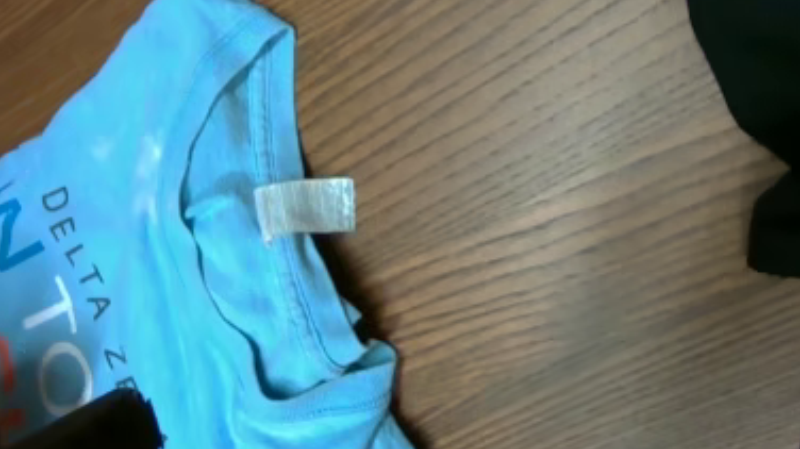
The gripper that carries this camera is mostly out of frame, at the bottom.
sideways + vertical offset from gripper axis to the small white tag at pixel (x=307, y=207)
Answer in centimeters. 8.5 cm to the left and 8.3 cm down.
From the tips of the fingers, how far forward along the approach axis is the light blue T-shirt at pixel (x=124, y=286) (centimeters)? 22.0 cm.
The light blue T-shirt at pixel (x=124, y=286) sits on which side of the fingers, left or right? Left.
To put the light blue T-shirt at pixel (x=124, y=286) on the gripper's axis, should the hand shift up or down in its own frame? Down.
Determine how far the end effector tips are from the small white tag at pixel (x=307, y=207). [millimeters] 257 mm.
